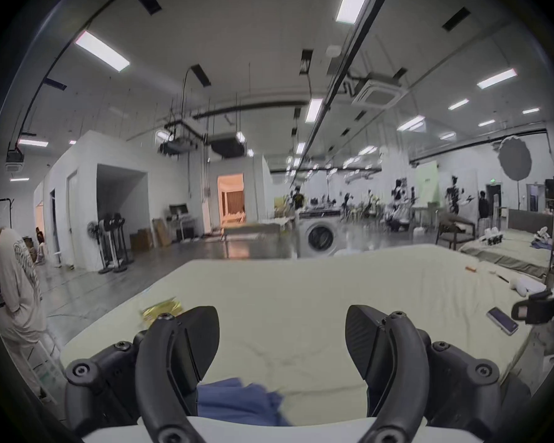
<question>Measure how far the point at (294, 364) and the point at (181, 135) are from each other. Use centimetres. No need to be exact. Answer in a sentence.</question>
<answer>The point at (181, 135) lies at a distance from the point at (294, 364) of about 721 cm.</answer>
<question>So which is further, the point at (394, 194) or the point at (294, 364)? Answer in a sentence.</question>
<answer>Of the point at (394, 194) and the point at (294, 364), the one with the larger depth is the point at (394, 194).</answer>
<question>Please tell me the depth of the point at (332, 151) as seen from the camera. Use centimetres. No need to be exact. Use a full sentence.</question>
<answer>The camera's distance to the point at (332, 151) comes out to 894 cm.</answer>
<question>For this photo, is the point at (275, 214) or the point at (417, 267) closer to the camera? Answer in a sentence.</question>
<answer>Looking at the point at (275, 214) and the point at (417, 267), what sits nearer the lens is the point at (417, 267).</answer>
